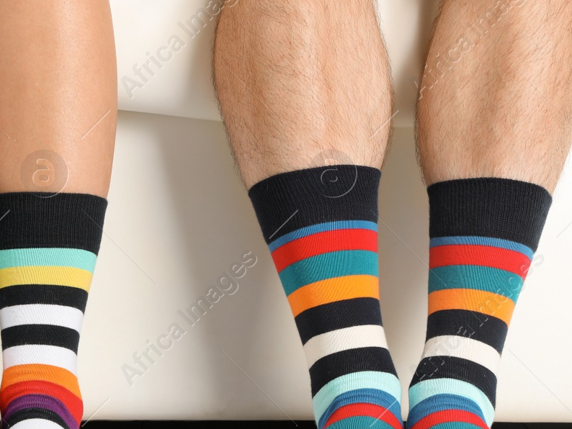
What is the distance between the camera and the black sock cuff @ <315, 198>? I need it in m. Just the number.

0.956

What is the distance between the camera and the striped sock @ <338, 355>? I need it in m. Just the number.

0.958

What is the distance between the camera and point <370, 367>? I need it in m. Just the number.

0.955

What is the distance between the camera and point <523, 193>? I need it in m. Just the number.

0.964

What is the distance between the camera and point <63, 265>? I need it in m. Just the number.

0.958

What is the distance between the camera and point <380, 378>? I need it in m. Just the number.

0.955

